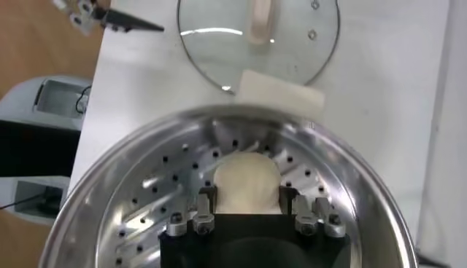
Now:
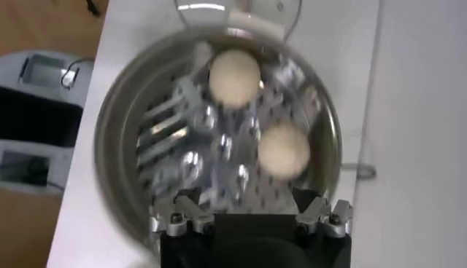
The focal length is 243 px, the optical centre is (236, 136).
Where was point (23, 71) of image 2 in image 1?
[38, 99]
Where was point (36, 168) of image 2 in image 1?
[49, 195]
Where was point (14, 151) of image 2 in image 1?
[27, 181]
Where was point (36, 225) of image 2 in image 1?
hidden
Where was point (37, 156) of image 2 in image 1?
[51, 186]
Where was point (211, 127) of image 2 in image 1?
hidden
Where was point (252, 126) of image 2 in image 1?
hidden
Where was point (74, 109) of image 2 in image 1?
hidden
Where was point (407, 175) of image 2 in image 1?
out of view
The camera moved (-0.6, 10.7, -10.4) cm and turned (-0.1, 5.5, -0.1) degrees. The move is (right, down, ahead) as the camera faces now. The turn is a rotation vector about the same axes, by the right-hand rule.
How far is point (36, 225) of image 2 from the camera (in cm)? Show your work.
In image 1: hidden, so can't triangulate
Depth ≈ 112.2 cm
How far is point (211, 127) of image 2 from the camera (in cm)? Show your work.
In image 1: hidden, so can't triangulate
Depth ≈ 35.3 cm
